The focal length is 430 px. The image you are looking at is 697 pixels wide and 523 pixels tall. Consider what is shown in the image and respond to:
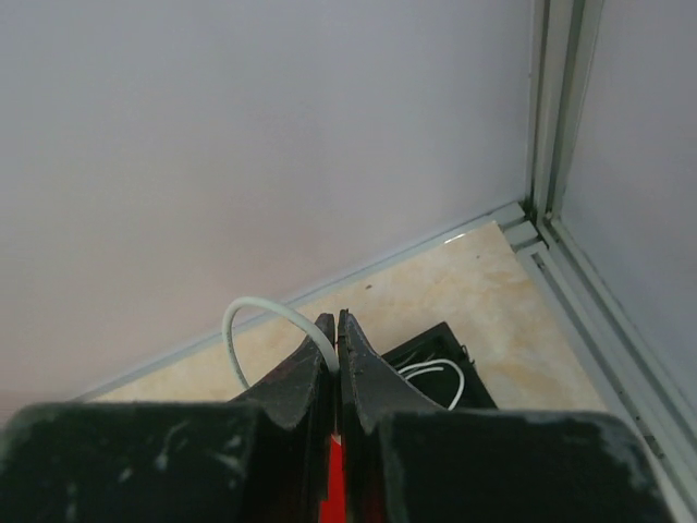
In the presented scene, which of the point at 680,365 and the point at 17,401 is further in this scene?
the point at 17,401

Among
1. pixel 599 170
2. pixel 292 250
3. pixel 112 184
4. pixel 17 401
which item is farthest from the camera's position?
pixel 17 401

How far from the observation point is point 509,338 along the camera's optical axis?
43.0 centimetres

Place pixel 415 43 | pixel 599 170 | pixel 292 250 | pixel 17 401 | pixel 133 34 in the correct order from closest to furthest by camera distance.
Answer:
1. pixel 133 34
2. pixel 415 43
3. pixel 599 170
4. pixel 292 250
5. pixel 17 401

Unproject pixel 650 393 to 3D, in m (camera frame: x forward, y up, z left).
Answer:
(0.393, -0.120, -0.282)

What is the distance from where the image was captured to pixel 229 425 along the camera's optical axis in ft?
0.108

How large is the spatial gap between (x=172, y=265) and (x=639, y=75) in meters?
0.407

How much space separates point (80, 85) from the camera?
252 mm

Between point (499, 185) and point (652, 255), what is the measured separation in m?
0.170

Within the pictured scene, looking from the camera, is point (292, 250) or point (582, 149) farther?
point (292, 250)

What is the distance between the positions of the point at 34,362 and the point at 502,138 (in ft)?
1.871

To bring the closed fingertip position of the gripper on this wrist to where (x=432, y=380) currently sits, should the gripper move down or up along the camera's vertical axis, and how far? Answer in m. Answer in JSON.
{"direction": "down", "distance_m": 0.089}

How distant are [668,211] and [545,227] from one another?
0.628 feet

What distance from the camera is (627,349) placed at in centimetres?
41.6

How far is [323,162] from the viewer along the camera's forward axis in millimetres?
364

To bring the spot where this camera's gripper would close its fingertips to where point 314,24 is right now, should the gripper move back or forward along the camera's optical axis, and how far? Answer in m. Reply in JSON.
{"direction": "forward", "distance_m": 0.115}

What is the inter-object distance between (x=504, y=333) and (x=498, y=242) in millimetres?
105

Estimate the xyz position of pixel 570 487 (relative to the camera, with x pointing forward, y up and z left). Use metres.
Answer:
(0.030, -0.016, -0.016)

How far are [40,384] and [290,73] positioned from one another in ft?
1.689

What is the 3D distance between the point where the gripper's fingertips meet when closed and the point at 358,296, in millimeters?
357

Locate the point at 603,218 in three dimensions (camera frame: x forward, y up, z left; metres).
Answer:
(0.399, 0.044, -0.241)

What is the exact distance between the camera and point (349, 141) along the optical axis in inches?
13.88

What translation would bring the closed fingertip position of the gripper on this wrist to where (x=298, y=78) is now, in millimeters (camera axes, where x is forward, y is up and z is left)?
(143, 148, 30)

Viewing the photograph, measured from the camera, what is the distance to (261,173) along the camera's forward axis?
354 millimetres

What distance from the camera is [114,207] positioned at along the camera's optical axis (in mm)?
336

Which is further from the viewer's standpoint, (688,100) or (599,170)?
(599,170)

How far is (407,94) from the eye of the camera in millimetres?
330
